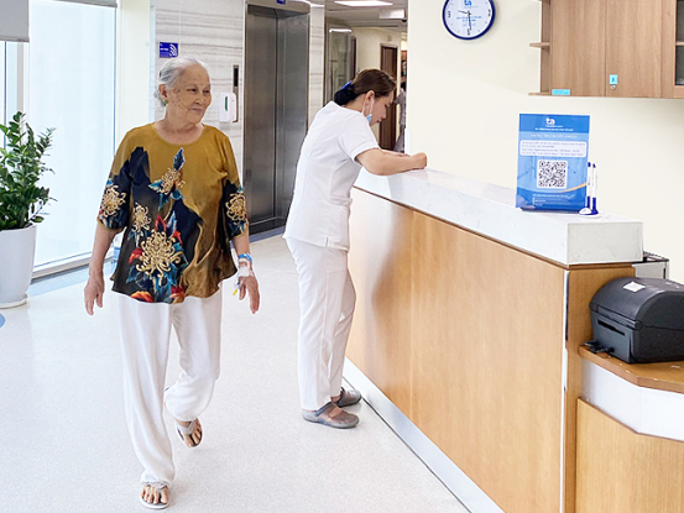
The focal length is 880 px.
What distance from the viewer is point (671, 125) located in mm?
6329

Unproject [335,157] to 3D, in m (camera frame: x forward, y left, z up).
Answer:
(4.17, 0.03, 0.47)

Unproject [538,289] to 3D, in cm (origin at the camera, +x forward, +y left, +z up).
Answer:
(290, -64, -11)

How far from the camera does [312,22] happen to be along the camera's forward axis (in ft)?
36.5

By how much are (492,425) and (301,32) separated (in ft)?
28.0

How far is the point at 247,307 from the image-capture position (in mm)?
6922

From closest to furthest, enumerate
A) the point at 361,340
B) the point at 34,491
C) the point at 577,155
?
the point at 577,155 → the point at 34,491 → the point at 361,340

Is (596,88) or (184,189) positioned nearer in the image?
(184,189)

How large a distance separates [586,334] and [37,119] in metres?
6.38

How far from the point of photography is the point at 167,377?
513 centimetres

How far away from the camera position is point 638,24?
5813 mm

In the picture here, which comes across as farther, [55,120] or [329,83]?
[329,83]

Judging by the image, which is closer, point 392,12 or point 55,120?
point 55,120

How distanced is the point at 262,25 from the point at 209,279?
7560 mm

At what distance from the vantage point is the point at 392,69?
18.4 m

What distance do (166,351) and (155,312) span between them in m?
0.17

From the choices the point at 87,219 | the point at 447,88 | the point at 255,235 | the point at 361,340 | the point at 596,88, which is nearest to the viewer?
the point at 361,340

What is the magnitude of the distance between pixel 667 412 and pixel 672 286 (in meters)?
0.37

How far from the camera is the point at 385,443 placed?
421 cm

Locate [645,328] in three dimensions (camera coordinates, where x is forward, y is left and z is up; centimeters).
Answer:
(254, -86, -20)

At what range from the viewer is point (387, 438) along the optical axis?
14.0 feet

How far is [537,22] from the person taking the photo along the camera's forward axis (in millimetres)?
6830

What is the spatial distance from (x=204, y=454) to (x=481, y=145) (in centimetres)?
403
